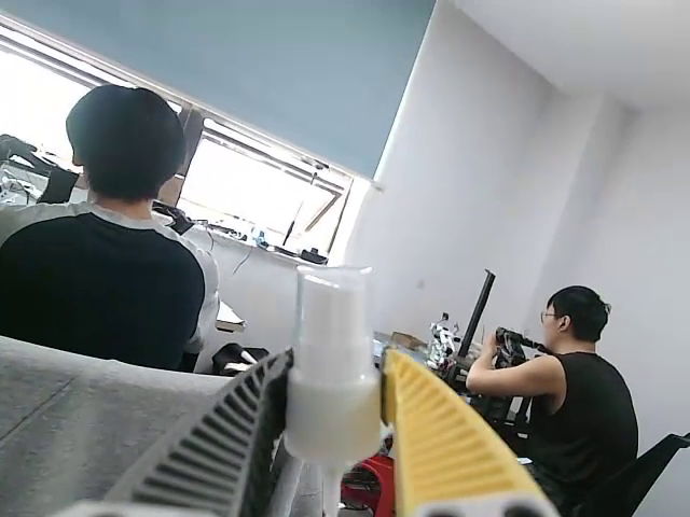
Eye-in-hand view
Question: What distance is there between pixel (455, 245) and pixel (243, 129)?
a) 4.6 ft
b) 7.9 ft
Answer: a

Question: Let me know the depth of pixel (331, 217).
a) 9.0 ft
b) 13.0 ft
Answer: a

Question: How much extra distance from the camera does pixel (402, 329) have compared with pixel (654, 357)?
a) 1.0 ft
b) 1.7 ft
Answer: b

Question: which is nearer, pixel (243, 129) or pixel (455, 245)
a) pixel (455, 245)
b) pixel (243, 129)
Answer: b

